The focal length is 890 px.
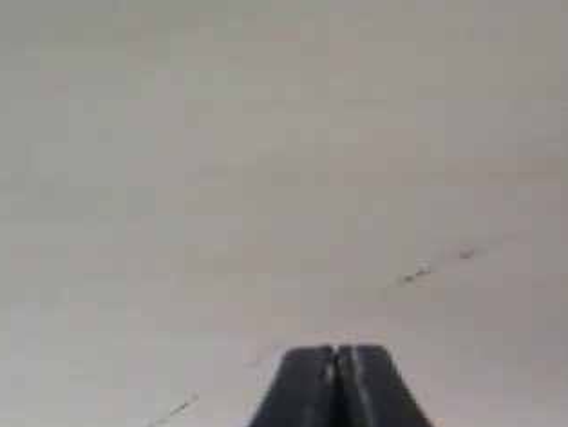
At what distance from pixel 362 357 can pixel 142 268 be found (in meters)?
0.289

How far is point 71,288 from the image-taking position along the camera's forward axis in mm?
387

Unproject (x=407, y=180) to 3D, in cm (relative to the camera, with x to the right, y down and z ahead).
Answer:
(5.9, -1.6, 42.4)

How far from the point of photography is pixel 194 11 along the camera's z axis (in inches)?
23.39

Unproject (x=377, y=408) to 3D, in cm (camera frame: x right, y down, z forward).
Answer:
(1.0, 2.1, 9.7)

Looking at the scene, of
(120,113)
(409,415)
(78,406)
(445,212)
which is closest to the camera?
(409,415)

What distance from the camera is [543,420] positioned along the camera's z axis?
1.009ft

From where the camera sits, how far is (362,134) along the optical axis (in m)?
0.458

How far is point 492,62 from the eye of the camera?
0.504 m

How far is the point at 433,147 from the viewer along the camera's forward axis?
44.3 cm

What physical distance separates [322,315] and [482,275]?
6.8cm

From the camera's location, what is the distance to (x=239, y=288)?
376mm

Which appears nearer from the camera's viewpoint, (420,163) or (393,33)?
(420,163)

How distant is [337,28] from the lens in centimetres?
55.6

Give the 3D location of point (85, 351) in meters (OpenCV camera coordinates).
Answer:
(-0.077, 0.054, 0.357)

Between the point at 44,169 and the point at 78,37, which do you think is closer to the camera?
the point at 44,169

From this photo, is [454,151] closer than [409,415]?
No

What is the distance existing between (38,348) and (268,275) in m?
0.096

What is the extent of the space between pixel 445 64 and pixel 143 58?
18.4 centimetres

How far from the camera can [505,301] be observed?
0.353 meters

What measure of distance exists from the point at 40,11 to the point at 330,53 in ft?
0.708

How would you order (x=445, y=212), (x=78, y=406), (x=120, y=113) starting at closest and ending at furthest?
(x=78, y=406) → (x=445, y=212) → (x=120, y=113)

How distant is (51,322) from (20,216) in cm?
8.0
